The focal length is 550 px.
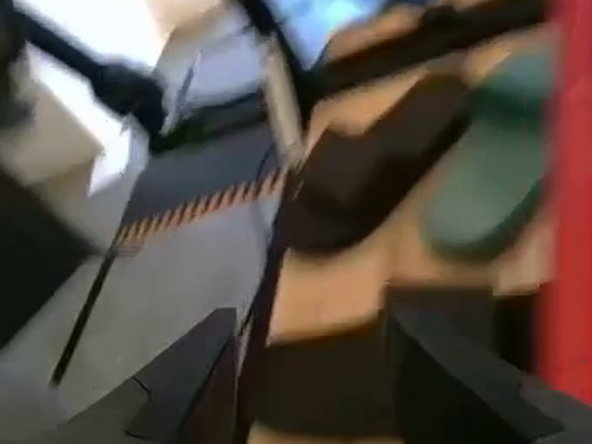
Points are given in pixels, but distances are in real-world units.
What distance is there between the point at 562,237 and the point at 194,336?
164mm

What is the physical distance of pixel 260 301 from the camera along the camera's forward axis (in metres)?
0.544

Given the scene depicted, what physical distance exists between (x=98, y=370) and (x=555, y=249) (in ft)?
6.719

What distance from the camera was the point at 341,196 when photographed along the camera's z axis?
0.519m

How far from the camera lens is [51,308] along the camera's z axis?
2.427 m

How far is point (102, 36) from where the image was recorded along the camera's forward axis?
3.285 m

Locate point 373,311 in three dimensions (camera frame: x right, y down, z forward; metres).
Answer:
(0.066, 0.077, 0.473)

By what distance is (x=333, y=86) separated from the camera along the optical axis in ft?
2.373

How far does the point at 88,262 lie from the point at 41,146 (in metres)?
1.084

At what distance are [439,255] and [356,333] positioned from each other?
98 mm

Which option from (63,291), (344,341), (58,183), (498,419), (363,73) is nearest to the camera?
(498,419)

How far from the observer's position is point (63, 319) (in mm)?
2322

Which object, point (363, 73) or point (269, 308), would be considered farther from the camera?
point (363, 73)

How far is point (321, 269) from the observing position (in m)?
0.535

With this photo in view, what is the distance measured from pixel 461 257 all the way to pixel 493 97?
155 mm

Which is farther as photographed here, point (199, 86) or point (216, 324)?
point (199, 86)

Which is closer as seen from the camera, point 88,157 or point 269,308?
point 269,308

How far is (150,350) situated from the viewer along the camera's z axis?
192.1 cm

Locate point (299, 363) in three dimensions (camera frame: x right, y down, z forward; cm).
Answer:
(0.2, 12.3, 47.1)

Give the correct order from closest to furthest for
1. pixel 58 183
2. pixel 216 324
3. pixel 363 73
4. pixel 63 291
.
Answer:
1. pixel 216 324
2. pixel 363 73
3. pixel 63 291
4. pixel 58 183

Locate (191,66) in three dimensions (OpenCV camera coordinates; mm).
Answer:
(-652, -960, 3382)

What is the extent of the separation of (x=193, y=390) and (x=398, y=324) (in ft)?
0.146

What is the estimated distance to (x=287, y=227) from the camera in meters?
0.589
